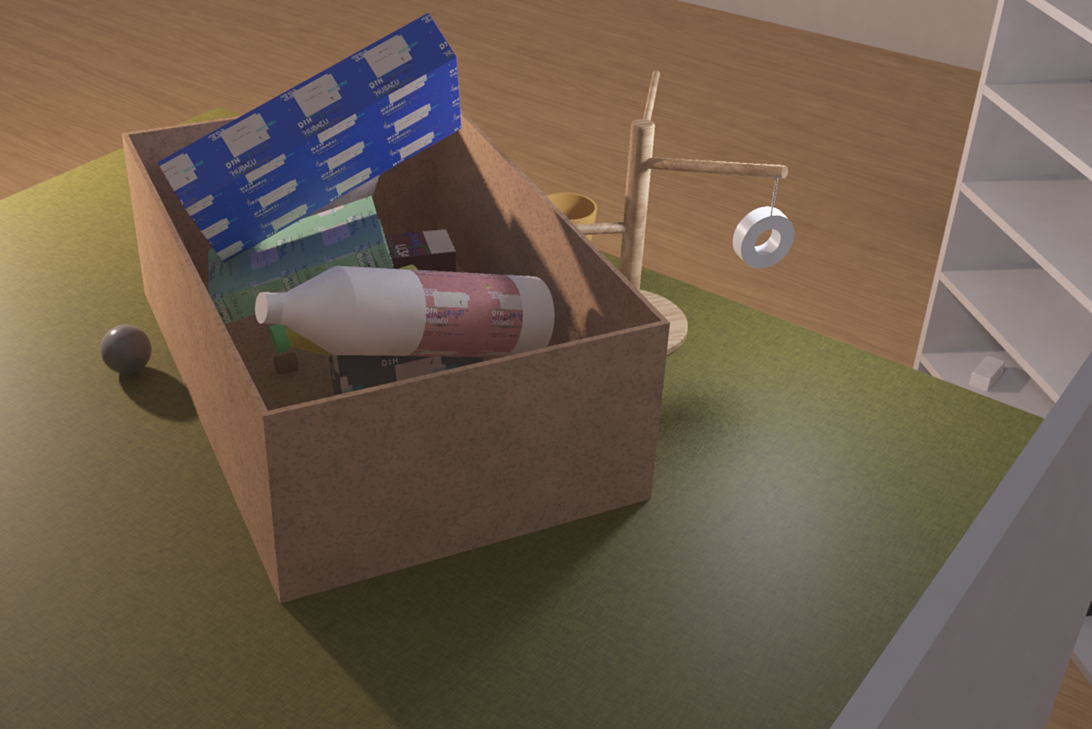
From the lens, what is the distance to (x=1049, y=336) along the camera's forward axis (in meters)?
2.289

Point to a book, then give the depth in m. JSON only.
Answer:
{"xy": [298, 257], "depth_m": 1.485}

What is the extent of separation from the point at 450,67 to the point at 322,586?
52.7 centimetres

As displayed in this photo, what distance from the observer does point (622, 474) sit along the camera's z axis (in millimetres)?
1416

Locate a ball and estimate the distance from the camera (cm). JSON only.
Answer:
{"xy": [125, 349], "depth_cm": 156.6}

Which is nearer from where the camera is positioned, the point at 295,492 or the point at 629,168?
the point at 295,492

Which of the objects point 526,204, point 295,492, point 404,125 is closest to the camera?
point 295,492

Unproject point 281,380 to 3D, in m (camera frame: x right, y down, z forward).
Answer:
(-0.305, 0.018, 1.599)

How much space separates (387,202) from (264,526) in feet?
2.121

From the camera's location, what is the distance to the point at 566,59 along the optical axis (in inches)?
163.55

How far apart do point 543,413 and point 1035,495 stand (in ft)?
1.693

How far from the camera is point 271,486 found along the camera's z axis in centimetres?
122.7

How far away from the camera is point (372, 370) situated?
1532 millimetres

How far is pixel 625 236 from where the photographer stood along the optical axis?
5.385ft

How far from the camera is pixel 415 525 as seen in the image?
1328 mm

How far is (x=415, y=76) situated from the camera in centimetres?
136.7

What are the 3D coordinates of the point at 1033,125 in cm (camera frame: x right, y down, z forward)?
(75.3, -36.8, 213.6)

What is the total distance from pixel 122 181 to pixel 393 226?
0.439 m
